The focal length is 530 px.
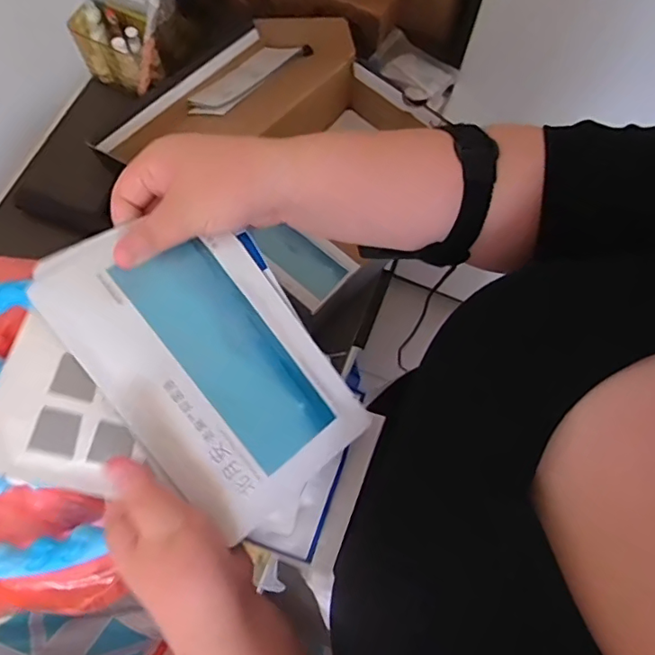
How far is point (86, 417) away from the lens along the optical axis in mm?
286

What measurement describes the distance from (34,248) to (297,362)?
547mm

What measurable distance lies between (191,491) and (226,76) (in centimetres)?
65.4

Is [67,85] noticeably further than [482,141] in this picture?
Yes

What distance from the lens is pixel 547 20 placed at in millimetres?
692

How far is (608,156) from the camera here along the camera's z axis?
1.080 feet

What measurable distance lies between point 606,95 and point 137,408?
79.2cm

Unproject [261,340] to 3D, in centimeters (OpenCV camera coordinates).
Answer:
(-4.0, 0.8, 31.7)

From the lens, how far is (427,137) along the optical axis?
1.075 feet

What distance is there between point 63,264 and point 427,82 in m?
0.627

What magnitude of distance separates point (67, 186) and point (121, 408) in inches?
21.17

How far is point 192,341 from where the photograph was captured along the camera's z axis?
0.305m

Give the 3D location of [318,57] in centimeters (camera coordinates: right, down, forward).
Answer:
(-1.2, -36.9, 71.7)

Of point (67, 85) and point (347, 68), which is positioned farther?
point (67, 85)

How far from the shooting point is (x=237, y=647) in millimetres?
263

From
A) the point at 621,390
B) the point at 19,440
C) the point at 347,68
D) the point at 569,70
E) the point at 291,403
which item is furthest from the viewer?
the point at 569,70

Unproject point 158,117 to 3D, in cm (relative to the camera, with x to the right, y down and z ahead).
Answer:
(-23.3, -29.0, 72.5)

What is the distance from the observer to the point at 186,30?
780 mm

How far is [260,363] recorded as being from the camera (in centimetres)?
31.6

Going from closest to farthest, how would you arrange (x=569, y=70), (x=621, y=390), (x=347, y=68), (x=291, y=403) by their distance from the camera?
1. (x=621, y=390)
2. (x=291, y=403)
3. (x=347, y=68)
4. (x=569, y=70)

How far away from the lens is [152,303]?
0.301m

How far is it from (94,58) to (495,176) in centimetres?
63.5
